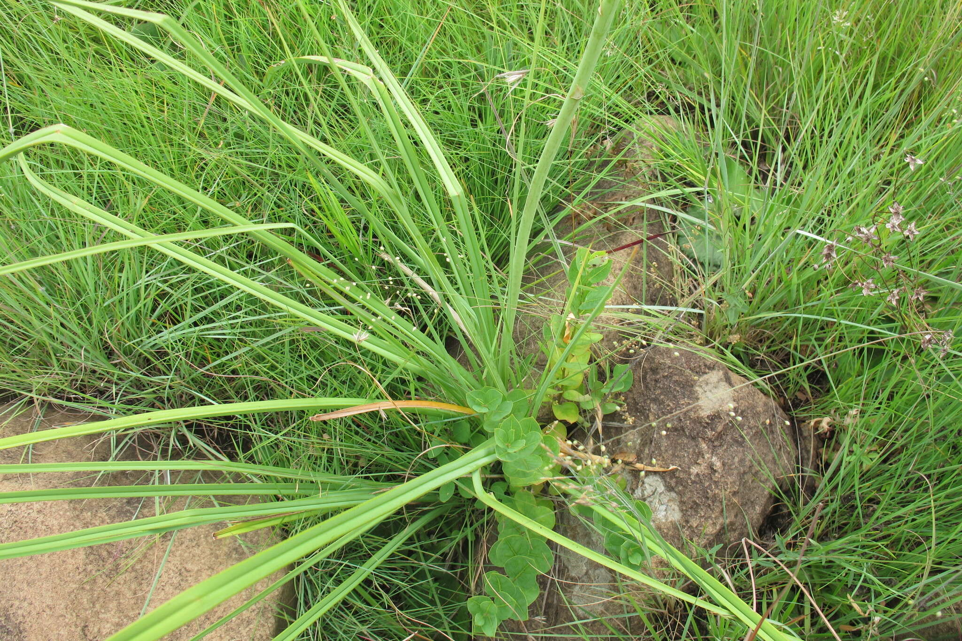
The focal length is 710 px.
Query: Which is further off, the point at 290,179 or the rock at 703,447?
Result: point at 290,179
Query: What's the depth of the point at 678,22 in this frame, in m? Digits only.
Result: 0.985
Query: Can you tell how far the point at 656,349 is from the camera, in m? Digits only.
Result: 0.790
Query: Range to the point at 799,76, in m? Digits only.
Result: 0.895
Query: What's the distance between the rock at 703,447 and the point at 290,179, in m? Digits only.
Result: 0.583
